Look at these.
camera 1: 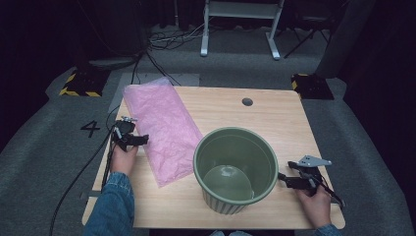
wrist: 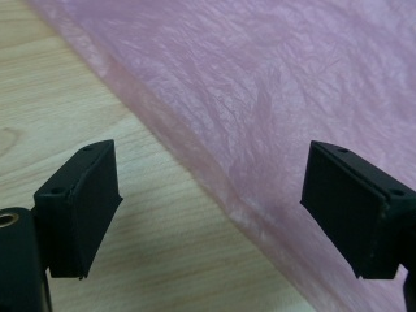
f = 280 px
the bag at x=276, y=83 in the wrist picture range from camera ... 5.6 inches
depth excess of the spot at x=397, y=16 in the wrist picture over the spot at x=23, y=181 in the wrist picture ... 2.1 inches
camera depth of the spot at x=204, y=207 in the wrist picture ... 4.7 inches
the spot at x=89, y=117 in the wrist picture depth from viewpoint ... 5.0 inches
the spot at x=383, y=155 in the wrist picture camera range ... 5.3 inches
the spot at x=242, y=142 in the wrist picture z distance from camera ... 5.1 inches
